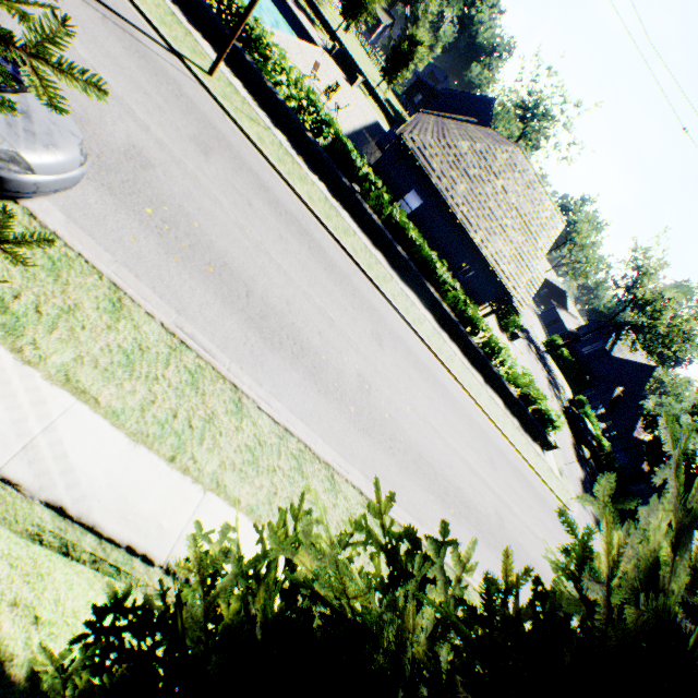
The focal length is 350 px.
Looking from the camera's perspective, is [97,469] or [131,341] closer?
[97,469]

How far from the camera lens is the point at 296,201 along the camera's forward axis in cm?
1304

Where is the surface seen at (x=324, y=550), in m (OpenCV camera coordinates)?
(-0.15, 1.23, 2.13)

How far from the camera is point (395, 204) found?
17.2 meters

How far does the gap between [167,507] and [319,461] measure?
10.6ft

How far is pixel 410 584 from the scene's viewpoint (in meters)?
1.76

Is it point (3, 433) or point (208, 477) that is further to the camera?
point (208, 477)

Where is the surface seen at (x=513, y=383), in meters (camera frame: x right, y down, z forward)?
(10.01, 2.09, 21.28)

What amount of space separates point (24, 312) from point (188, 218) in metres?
4.35

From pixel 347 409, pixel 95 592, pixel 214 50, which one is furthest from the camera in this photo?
pixel 214 50

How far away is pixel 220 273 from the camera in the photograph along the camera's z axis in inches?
323

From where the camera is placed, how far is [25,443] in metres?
4.19

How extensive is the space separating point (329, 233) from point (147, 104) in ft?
22.3

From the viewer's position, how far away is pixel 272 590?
274cm

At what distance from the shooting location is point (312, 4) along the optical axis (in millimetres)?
37344

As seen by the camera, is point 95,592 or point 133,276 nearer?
point 95,592

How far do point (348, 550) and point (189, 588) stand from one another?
6.16m

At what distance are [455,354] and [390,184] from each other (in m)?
9.59

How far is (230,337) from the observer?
24.6 ft

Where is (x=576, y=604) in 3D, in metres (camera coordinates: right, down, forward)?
(0.99, 1.12, 1.52)

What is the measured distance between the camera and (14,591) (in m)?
3.34

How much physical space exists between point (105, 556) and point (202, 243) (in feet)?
21.0

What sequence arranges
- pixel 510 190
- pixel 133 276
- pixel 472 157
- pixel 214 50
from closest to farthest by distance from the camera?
pixel 133 276 < pixel 214 50 < pixel 472 157 < pixel 510 190
